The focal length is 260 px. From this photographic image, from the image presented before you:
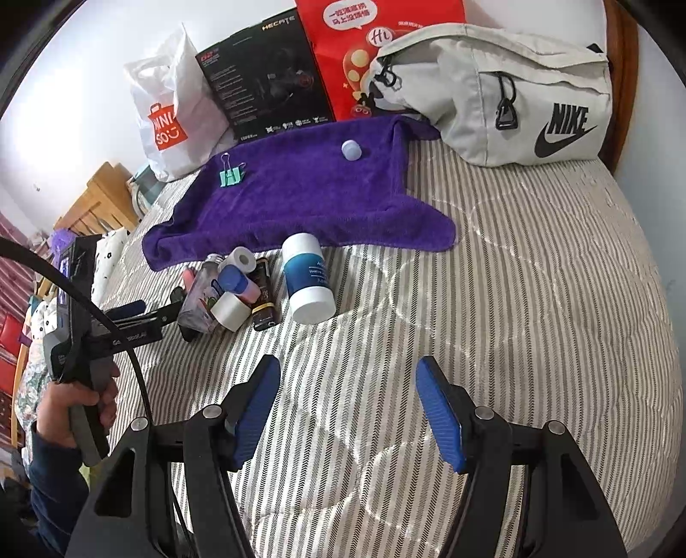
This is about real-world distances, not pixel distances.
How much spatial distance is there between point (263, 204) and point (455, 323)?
10.53 inches

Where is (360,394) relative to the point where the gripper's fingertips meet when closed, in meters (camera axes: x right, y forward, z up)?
(0.008, 0.053, -0.038)

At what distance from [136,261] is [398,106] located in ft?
1.713

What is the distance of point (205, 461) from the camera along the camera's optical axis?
0.051 metres

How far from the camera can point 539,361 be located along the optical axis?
0.159m

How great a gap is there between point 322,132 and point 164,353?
0.364 m

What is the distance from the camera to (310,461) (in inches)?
6.47

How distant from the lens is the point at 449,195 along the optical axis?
25.9 centimetres

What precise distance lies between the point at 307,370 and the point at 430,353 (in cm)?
9.6

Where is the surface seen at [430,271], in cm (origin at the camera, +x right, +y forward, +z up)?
(7.0, 21.9, 1.8)

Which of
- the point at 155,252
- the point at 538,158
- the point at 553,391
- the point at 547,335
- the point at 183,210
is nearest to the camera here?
the point at 553,391

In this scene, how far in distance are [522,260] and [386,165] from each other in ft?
0.631

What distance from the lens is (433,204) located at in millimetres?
257

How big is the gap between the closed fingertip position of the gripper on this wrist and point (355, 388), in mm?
66

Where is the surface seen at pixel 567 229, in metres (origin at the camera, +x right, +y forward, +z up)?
(0.232, 0.204, 0.066)

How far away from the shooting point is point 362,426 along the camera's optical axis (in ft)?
0.559

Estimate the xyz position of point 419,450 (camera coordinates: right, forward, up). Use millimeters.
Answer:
(49, 153, -109)

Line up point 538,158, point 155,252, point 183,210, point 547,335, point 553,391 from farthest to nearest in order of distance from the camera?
point 183,210 > point 155,252 > point 538,158 > point 547,335 > point 553,391

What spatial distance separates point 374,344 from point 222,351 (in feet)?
0.473

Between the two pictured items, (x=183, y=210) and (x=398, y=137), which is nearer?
(x=398, y=137)

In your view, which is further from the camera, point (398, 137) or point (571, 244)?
point (398, 137)

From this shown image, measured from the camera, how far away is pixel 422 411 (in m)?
0.167

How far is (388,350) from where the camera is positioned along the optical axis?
195 mm

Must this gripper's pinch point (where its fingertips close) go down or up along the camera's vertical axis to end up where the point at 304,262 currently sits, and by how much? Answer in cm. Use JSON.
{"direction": "up", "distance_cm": 6.1}

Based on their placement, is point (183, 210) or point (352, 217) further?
point (183, 210)

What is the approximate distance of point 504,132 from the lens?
0.213 meters

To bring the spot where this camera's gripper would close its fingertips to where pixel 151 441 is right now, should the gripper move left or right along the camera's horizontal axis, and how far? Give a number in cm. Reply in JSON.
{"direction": "left", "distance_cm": 6.2}
